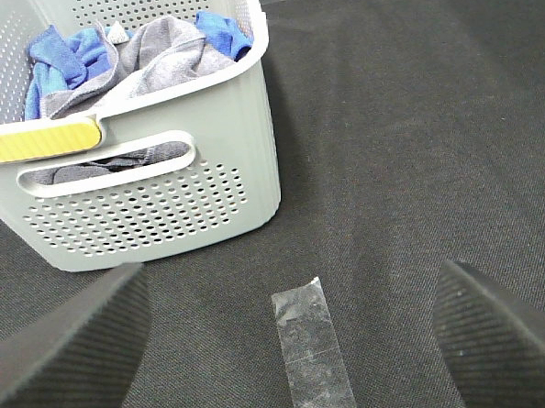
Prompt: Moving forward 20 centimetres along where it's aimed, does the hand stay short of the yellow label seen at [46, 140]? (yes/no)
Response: no

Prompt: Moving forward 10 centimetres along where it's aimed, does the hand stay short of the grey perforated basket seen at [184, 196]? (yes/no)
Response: yes

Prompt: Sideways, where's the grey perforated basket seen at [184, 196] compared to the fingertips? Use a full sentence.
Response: Centering the tool tip on the grey perforated basket seen at [184, 196] calls for a sideways translation of 8.3 centimetres left.

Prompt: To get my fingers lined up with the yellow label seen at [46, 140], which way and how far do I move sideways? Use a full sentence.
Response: To line the gripper up with the yellow label seen at [46, 140], it needs to move 14.8 centimetres left.

